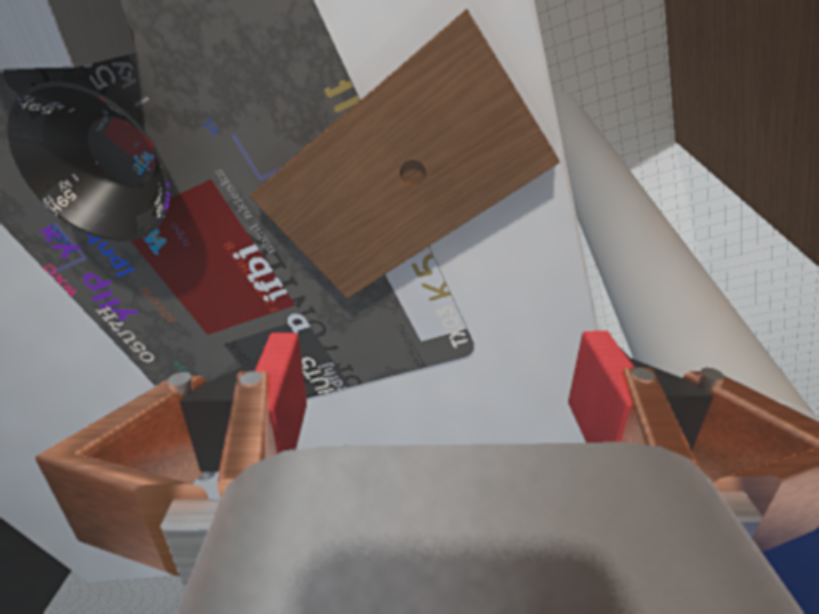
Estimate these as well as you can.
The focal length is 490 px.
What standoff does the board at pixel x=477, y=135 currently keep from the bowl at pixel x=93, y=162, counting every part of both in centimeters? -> about 4.0 cm
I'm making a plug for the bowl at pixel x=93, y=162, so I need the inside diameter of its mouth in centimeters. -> about 7.8 cm
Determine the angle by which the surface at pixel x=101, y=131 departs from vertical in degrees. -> about 90°
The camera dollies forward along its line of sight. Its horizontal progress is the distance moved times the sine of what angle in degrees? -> about 35°
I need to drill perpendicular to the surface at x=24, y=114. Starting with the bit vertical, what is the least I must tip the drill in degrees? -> about 54°
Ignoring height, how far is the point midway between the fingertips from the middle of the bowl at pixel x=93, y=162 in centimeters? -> about 18.6 cm
